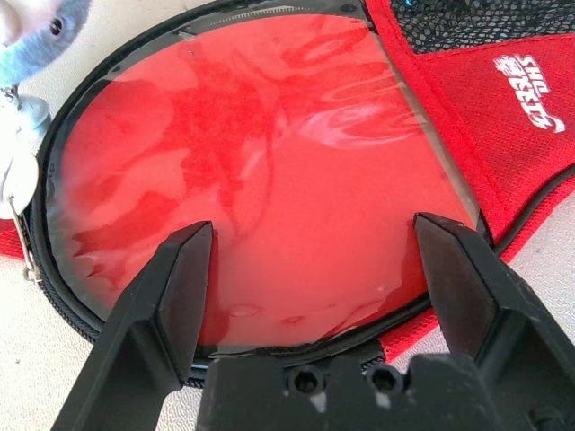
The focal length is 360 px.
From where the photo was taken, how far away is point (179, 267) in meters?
0.093

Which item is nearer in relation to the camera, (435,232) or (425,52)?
(435,232)

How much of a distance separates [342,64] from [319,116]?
0.104ft

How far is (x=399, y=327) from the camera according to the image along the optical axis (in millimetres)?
112

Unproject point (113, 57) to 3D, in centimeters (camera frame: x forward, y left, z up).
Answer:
(17.0, 8.4, 7.7)

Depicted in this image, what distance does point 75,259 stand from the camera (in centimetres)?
13.2

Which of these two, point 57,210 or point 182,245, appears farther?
point 57,210

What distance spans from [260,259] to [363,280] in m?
0.036

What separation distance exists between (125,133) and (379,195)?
4.33 inches

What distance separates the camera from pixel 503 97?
14.7cm

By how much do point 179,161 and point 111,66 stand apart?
69mm

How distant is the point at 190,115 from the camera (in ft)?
0.510

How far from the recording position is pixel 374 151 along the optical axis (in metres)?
0.141

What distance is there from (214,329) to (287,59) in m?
0.123

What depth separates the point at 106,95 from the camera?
16.2 centimetres

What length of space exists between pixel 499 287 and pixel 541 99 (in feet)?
0.360

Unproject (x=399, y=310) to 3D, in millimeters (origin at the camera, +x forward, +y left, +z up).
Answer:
(114, -36, -30)

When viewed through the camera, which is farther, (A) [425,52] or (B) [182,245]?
(A) [425,52]

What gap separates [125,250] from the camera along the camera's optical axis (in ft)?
0.433

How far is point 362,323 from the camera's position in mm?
114

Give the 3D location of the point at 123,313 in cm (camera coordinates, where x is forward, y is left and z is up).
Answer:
(7.8, 3.6, -2.1)
